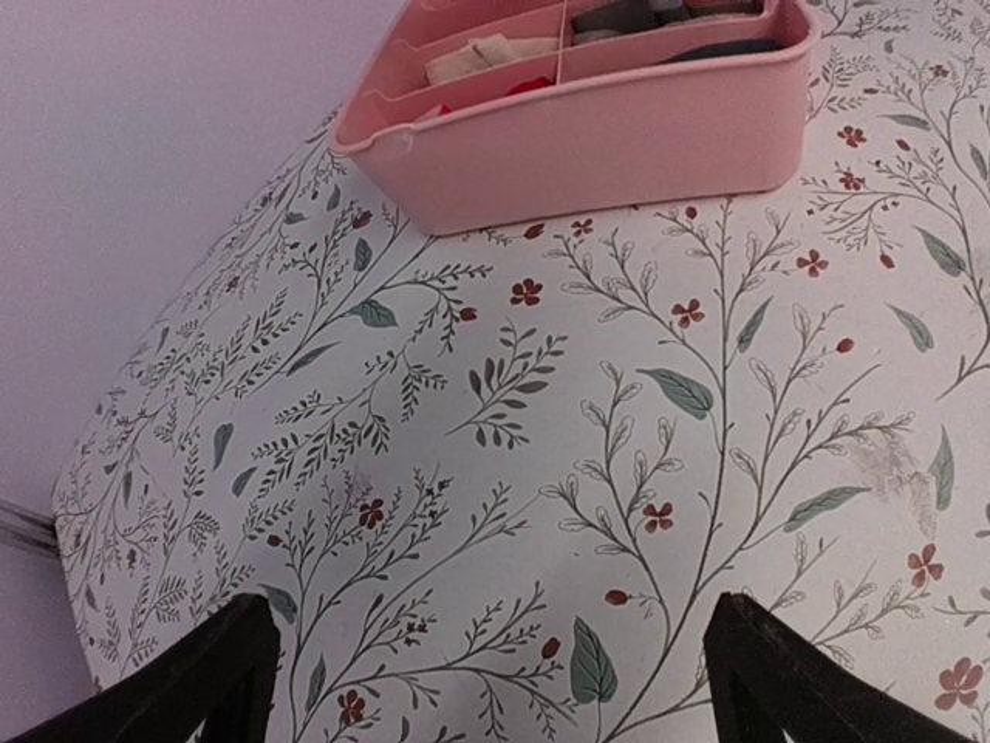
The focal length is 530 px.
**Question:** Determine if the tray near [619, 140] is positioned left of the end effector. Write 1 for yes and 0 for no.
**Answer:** 0

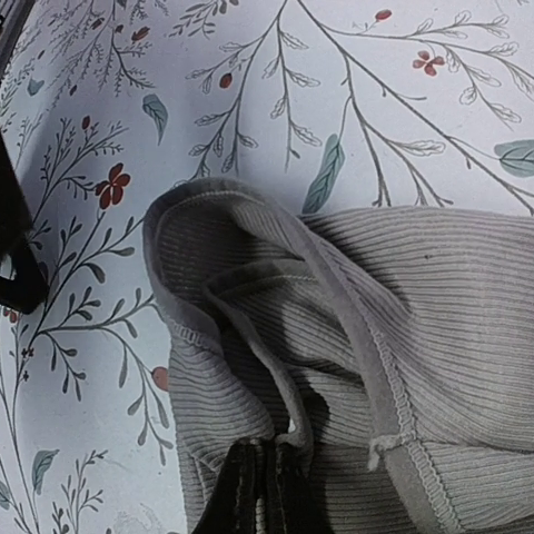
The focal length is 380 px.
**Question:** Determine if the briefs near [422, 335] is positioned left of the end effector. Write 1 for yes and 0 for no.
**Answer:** 0

